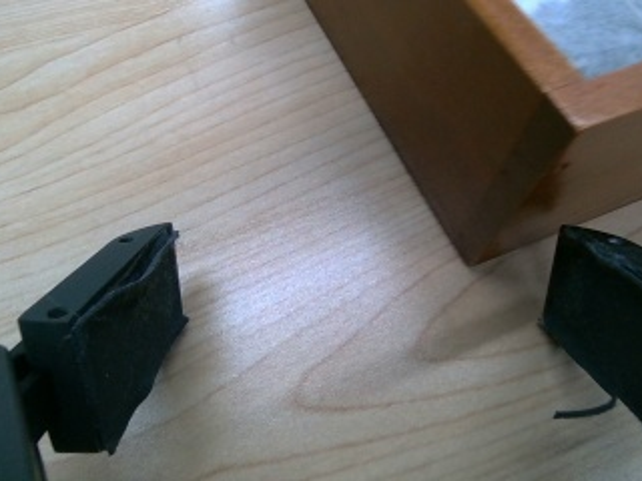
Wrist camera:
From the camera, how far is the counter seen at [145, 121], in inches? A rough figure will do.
about 5 in
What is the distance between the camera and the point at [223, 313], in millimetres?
about 100 mm
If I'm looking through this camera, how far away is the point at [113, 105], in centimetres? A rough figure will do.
about 13 cm
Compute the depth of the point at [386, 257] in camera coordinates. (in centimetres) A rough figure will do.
about 11 cm
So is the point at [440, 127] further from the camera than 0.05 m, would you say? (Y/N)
Y
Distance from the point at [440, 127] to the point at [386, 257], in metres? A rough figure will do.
about 0.03 m
